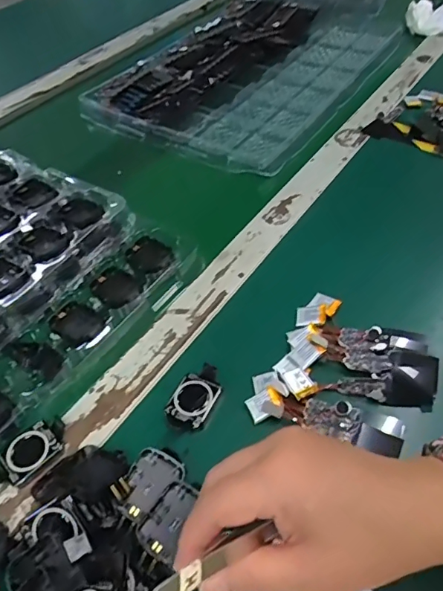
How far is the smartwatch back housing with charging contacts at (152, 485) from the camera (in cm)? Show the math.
Endpoints: (120, 509), (174, 458)
Physical size ≈ 4.8 cm
Size in pixels = √((174 − 120)² + (509 − 458)²) = 74 px
Focal length ≈ 480 px
Depth = focal length × physical size ÷ size in pixels = 480 × 4.8 ÷ 74 = 31.1 cm
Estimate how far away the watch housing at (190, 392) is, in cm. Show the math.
Endpoints: (212, 365), (177, 425)
Physical size ≈ 5.2 cm
Size in pixels = √((212 − 177)² + (425 − 365)²) = 69 px
Depth = focal length × physical size ÷ size in pixels = 480 × 5.2 ÷ 69 = 36.2 cm
